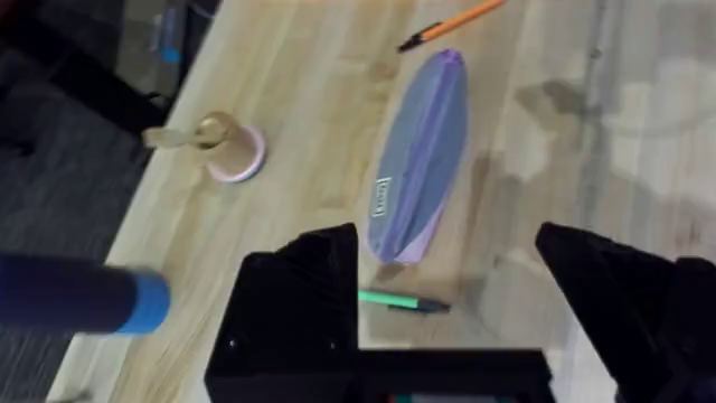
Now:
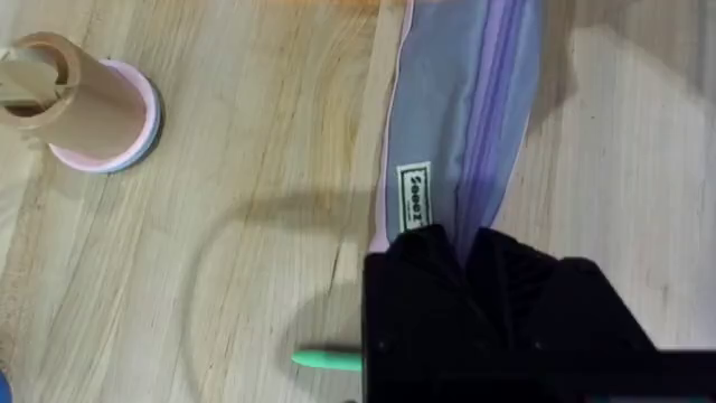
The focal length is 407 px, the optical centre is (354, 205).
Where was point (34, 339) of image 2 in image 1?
[186, 268]
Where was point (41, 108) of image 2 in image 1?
[214, 145]
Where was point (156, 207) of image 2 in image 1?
[256, 202]
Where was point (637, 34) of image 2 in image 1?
[544, 113]
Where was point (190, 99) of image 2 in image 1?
[281, 145]
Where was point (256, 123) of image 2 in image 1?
[314, 159]
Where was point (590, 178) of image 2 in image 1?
[505, 197]
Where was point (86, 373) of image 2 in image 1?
[210, 288]
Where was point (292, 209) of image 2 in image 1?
[328, 207]
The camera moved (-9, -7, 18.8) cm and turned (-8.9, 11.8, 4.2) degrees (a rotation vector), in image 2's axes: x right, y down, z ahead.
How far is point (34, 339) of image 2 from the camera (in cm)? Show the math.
Match in image 1: (186, 268)
Lens distortion: small
Corrected for the turn = (186, 268) rotated by (8.9, -11.8, -4.2) degrees = (84, 224)
Disparity in y = 224 - 339 = -115 px
Pixels from centre = 224 - 205 = 19 px
Depth = (focal length * move down - pixels from centre * move ahead) / disparity = (407 * (-7) - 19 * 18.8) / (-115) = (-2849 - 357.2) / (-115) = -3206.2 / (-115) = 27.9 cm
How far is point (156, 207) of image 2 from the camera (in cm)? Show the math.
Match in image 1: (256, 202)
Lens distortion: small
Corrected for the turn = (256, 202) rotated by (8.9, -11.8, -4.2) degrees = (157, 146)
Disparity in y = 146 - 207 = -61 px
Pixels from centre = 146 - 205 = -59 px
Depth = (focal length * move down - pixels from centre * move ahead) / disparity = (407 * (-7) - (-59) * 18.8) / (-61) = (-2849 - (-1109.2)) / (-61) = -1739.8 / (-61) = 28.5 cm
